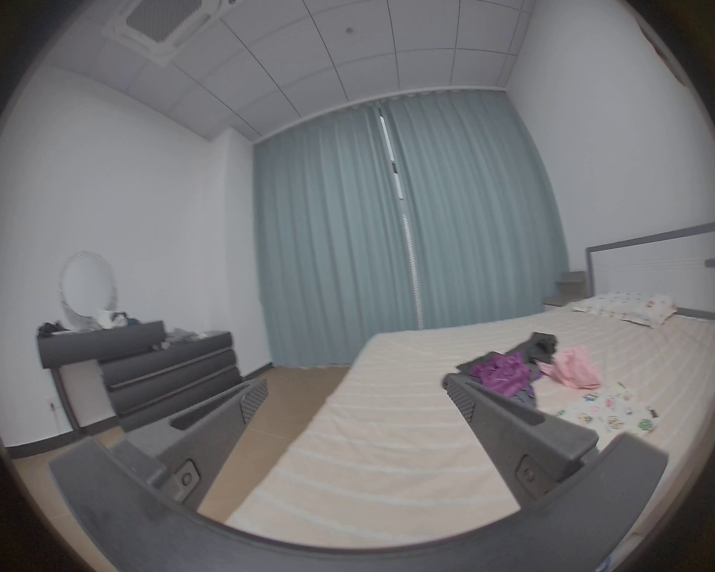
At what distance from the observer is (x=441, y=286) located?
1.607 meters

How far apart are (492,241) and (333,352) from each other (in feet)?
6.098

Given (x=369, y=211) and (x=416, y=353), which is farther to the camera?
(x=369, y=211)

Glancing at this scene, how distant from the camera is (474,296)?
1.535 meters

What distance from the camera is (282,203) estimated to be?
1.998 metres

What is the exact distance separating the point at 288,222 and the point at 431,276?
5.147 feet

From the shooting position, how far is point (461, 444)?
33.2 centimetres

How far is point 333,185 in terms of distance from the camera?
72.25 inches

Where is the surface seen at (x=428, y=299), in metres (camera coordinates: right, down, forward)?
(0.638, 0.119, 1.635)

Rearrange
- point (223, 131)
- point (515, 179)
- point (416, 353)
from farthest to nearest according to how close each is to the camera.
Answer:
point (223, 131) > point (515, 179) > point (416, 353)

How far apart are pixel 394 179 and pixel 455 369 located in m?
1.667

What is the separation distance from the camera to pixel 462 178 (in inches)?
59.77

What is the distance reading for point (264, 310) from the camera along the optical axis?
81.57 inches

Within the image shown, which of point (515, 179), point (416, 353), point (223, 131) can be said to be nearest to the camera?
point (416, 353)

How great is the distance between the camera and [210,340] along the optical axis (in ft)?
4.662

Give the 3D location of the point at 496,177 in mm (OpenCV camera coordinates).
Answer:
(1336, -1039, 1437)

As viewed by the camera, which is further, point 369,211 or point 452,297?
point 369,211

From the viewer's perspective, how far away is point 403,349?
1.072 m

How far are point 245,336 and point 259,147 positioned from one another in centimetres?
239.0

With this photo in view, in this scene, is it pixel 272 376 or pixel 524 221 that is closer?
pixel 524 221

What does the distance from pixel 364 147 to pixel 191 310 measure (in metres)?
2.424

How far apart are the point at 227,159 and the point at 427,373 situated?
2671 millimetres

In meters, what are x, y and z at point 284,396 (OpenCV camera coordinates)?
(-0.593, 0.917, 1.410)
